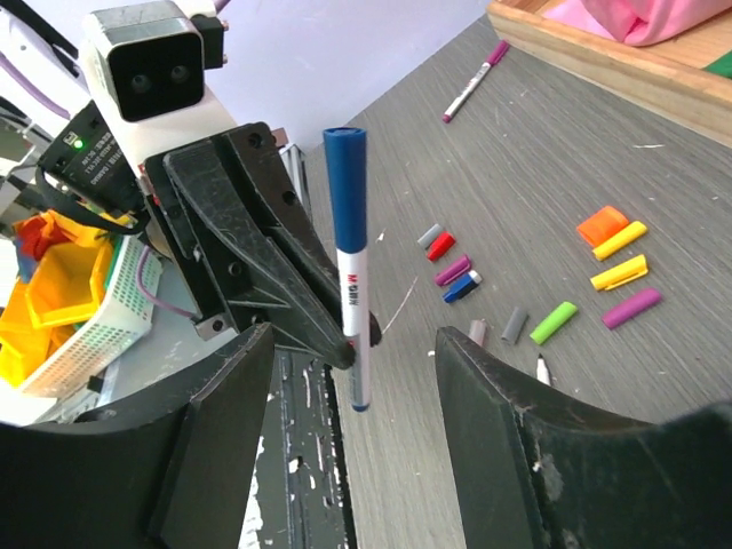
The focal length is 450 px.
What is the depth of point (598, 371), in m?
0.327
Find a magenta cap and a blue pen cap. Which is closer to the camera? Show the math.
Magenta cap: pixel (646, 297), depth: about 32.5 cm
Blue pen cap: pixel (344, 142), depth: about 12.2 cm
Comparison: 12.2 < 32.5
Answer: blue pen cap
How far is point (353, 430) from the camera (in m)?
0.434
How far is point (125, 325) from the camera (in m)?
0.789
